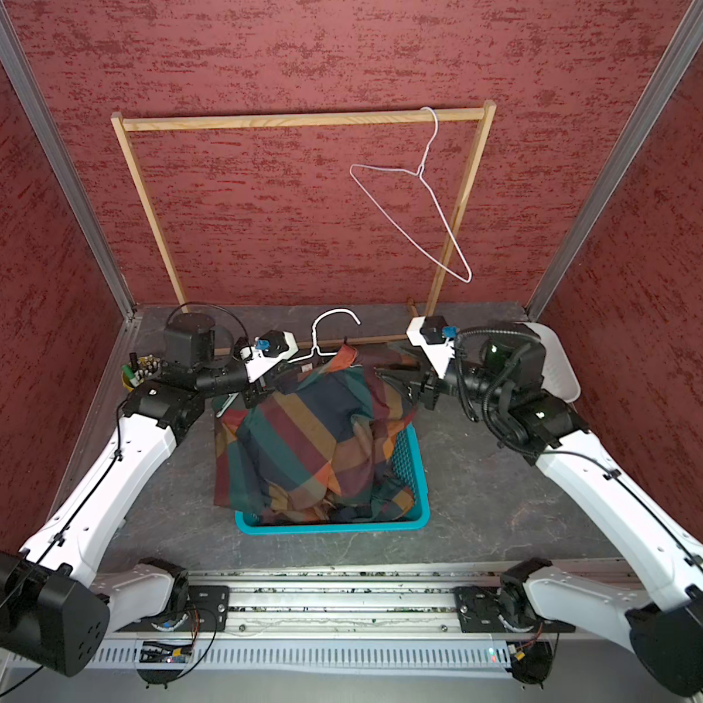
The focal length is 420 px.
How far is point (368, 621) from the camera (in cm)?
74.5
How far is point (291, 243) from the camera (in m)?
1.089
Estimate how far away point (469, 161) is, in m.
0.760
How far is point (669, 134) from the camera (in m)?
0.806
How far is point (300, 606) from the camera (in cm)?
76.8
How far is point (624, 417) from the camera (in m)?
0.913
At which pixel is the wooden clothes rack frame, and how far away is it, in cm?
(484, 110), 69.1 cm
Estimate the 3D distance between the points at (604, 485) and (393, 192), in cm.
72.9
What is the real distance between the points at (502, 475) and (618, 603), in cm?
42.6
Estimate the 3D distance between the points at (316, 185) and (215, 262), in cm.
35.5
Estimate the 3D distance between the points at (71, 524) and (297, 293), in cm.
89.5
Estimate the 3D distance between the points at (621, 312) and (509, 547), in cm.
55.8
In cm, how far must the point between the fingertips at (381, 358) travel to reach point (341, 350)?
6.6
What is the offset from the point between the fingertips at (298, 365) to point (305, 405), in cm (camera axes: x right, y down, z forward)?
1.1, 7.0, 2.5
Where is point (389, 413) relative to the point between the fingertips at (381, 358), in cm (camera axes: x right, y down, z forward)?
1.8, 9.4, 3.2
